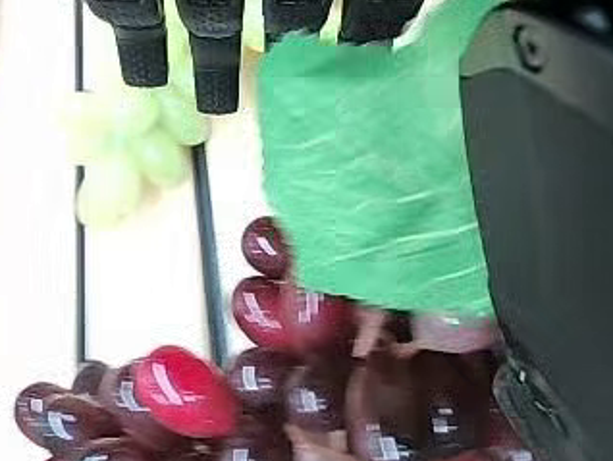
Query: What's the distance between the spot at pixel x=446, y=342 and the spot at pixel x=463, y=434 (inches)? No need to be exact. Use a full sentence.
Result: As the crow flies, the spot at pixel x=446, y=342 to the spot at pixel x=463, y=434 is 1 in.
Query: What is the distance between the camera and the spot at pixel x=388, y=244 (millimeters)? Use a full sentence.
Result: The depth of the spot at pixel x=388, y=244 is 129 mm.
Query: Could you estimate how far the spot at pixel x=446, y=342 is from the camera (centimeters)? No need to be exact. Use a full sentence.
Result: From the viewpoint of this photo, the spot at pixel x=446, y=342 is 16 cm away.
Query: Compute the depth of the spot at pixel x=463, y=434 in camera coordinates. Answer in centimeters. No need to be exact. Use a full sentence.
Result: The distance between the lens and the spot at pixel x=463, y=434 is 16 cm.
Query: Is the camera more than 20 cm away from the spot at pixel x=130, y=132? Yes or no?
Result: yes
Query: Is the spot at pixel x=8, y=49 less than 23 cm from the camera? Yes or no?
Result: no
